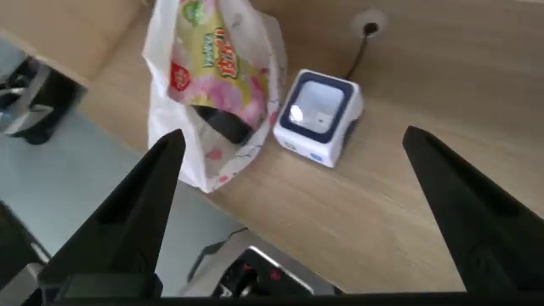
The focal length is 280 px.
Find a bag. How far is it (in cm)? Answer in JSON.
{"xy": [214, 49], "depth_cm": 38.5}
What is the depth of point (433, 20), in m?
0.436
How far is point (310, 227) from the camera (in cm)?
39.5
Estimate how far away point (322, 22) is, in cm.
51.0
